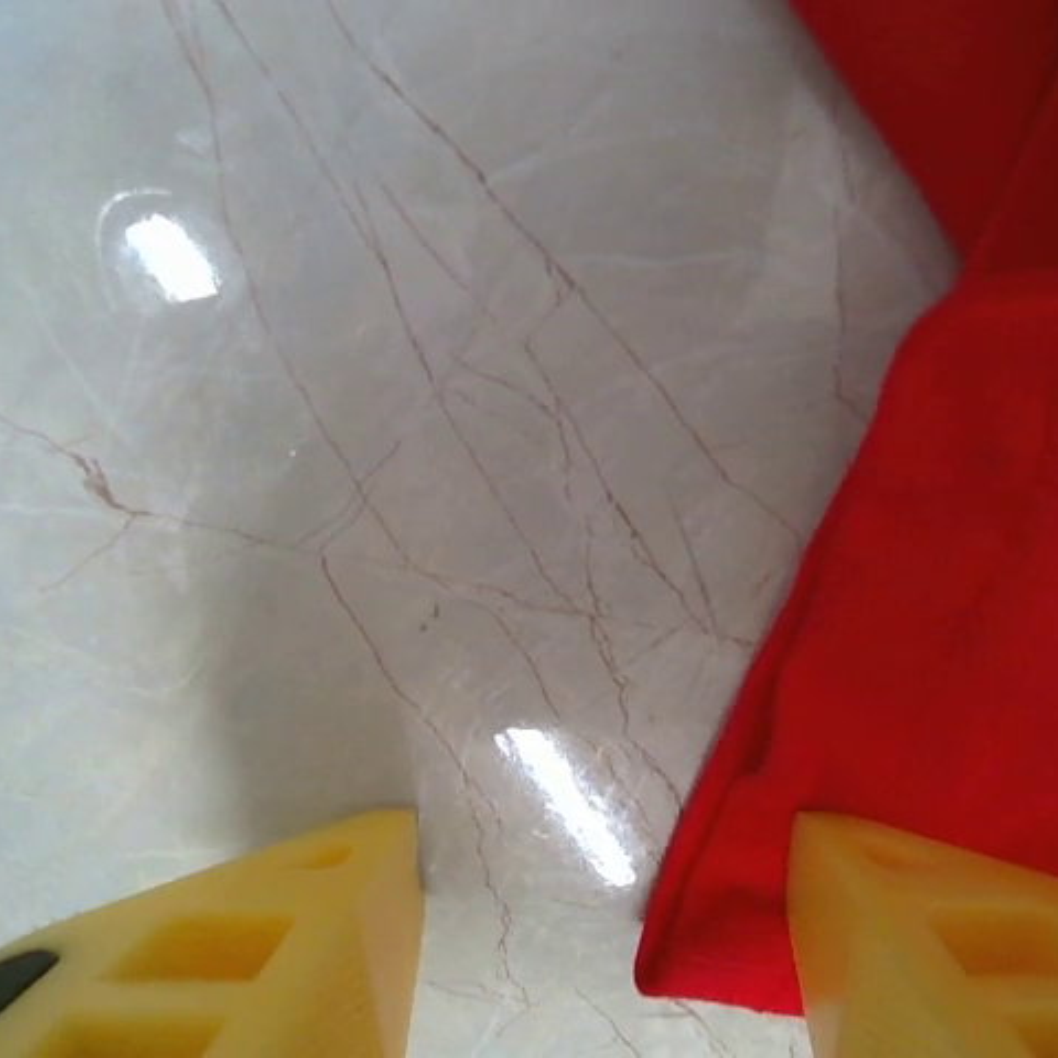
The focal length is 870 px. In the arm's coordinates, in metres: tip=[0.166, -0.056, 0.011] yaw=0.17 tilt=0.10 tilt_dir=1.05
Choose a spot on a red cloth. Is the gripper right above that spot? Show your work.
Red cloth: pixel (1041, 651)
Going straight down, the gripper lands at: (607, 859)
Gap right in the picture ≈ 0.041 m
Gap up in the picture ≈ 0.026 m
Picture right, in the arm's axes = (cos(yaw), sin(yaw)) = (cos(0.17), sin(0.17)) = (0.986, 0.169)
Picture up, in the arm's axes = (-sin(yaw), cos(yaw)) = (-0.169, 0.986)
Move = gap right × picture right + gap up × picture up = 0.041 × (0.986, 0.169) + 0.026 × (-0.169, 0.986) = (0.036, 0.033) m
New position = tip + move = (0.166, -0.056) + (0.036, 0.033) = (0.202, -0.023) m
Distance to move = √(0.036² + 0.033²) = 0.049 m
Lined up (within 0.02 m)? 0.049 ≥ 0.02, so no
